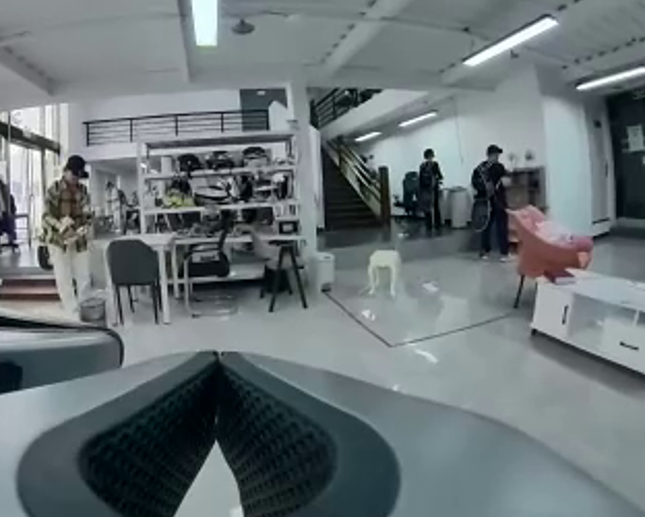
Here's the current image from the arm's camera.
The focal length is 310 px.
Question: Is it the case that the surface at 238,276 lies farther from the camera than the surface at 493,298?
(A) No
(B) Yes
Answer: B

Question: How far away from the viewer does the surface at 360,286 sit?
(A) 26.2 ft
(B) 117.9 ft
(C) 12.4 ft
(D) 55.6 ft
Answer: C

Question: I need to know which of the surface at 54,69 and the surface at 234,100 is farther from the camera.
(A) the surface at 54,69
(B) the surface at 234,100
Answer: B

Question: Estimate the distance between the camera and the surface at 306,77.
(A) 12.9 ft
(B) 8.0 ft
Answer: A

